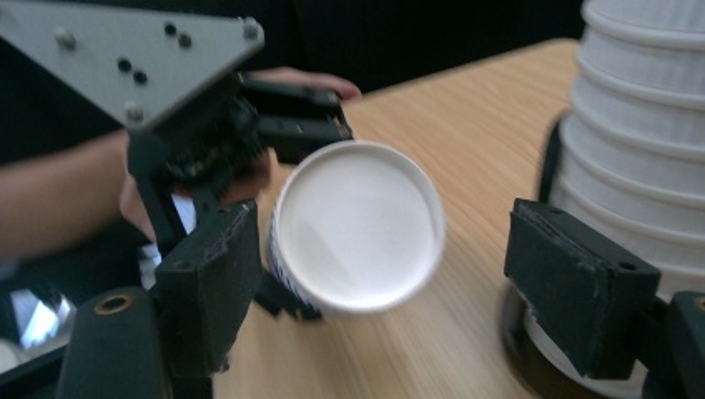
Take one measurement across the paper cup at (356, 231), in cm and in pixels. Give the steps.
Real size ~ 7.1 cm
Opposite edges: (308, 301), (407, 158)
Size in the image = sqrt((407 - 308)**2 + (301 - 158)**2) = 174 px
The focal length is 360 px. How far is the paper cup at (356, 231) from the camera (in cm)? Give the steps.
Depth = focal length * real size / size in the image = 360 * 7.1 / 174 = 14.7 cm
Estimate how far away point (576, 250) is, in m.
0.073
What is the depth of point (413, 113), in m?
0.472
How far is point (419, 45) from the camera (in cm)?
129.1
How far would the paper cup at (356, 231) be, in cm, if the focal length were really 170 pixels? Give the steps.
Depth = focal length * real size / size in the image = 170 * 7.1 / 174 = 6.9 cm
